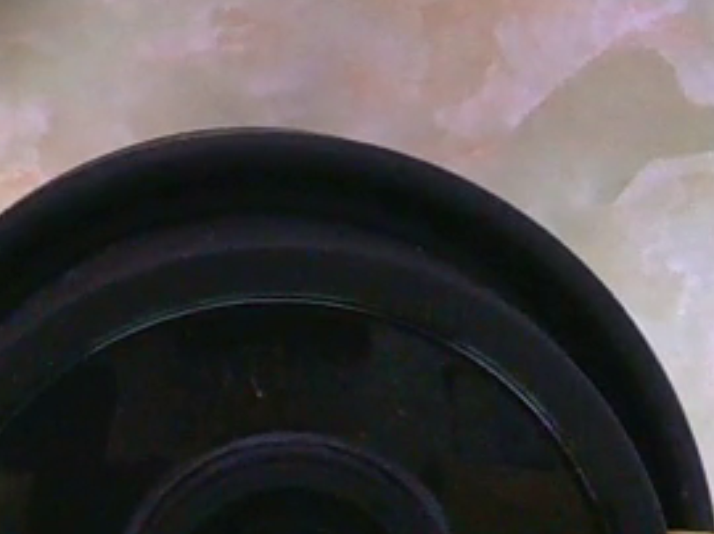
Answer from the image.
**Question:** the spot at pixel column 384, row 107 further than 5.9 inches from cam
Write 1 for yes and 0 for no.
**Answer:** 1

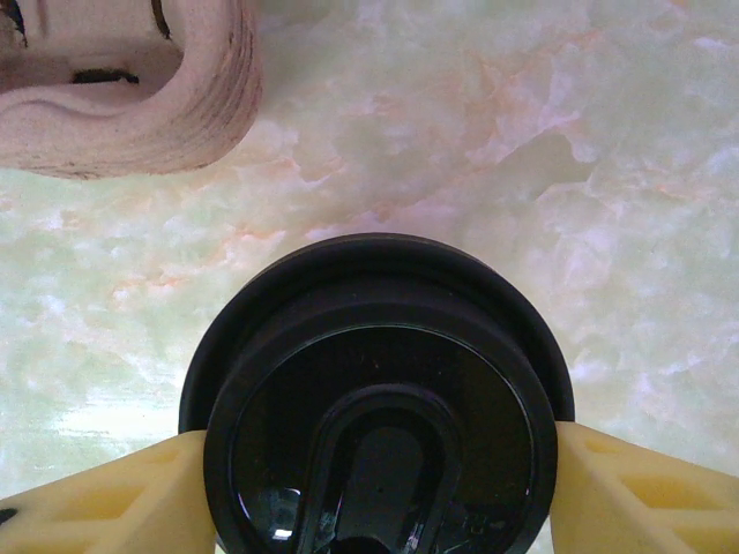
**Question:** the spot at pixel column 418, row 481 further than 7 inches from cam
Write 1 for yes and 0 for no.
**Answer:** 0

